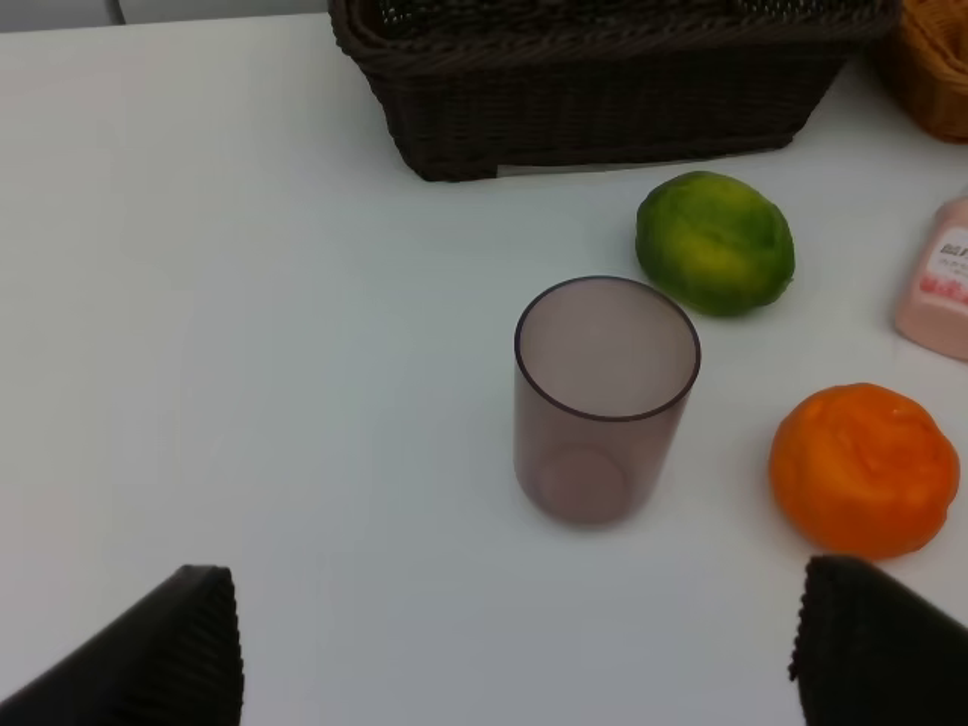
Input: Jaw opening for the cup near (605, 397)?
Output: That'd be about 2.5 inches.
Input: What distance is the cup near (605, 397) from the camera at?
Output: 14.2 inches.
